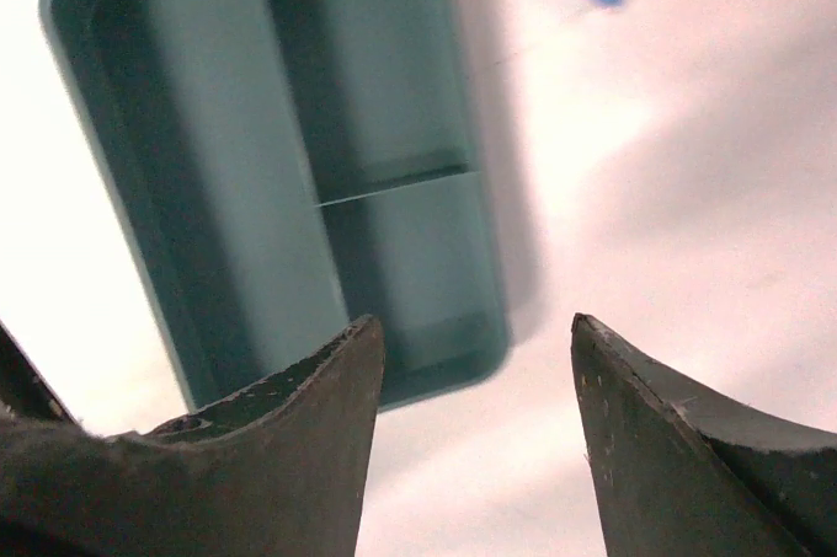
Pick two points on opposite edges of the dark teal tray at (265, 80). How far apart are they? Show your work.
Real size ≈ 16.5 cm
Opposite edges: (115, 207), (472, 139)
Size in the image = √((472 − 115)² + (207 − 139)²) = 363 px
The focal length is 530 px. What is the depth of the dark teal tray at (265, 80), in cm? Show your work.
Distance = focal length × real size / size in the image = 530 × 16.5 / 363 = 24.1 cm
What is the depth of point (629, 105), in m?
0.292
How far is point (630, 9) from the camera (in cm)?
27.9
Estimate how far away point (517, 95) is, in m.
0.274
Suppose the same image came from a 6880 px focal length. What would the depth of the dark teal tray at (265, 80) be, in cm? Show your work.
Distance = focal length × real size / size in the image = 6880 × 16.5 / 363 = 312.7 cm
